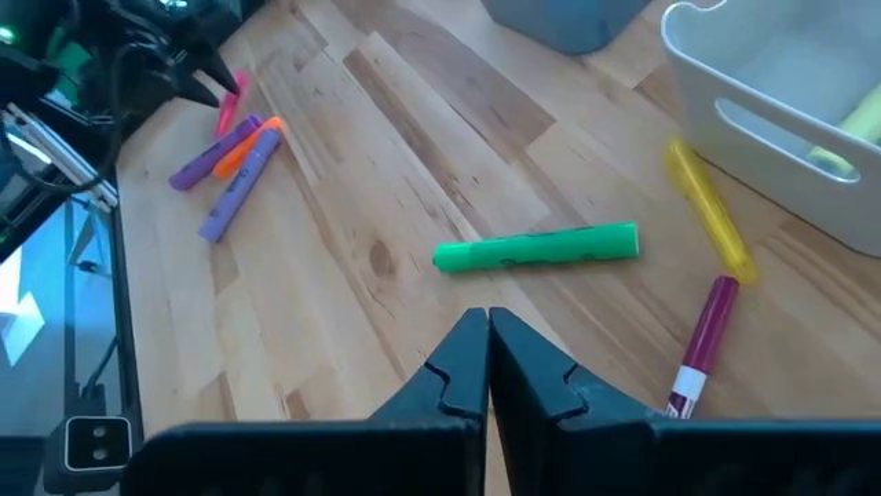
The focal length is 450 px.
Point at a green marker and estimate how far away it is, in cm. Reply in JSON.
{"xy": [607, 241], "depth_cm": 23.7}
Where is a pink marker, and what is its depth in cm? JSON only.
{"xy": [698, 358], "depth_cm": 20.3}
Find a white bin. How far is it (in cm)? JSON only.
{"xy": [775, 59], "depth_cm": 24.3}
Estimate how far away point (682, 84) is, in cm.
20.1
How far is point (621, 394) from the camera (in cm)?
6.6
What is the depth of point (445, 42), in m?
0.38
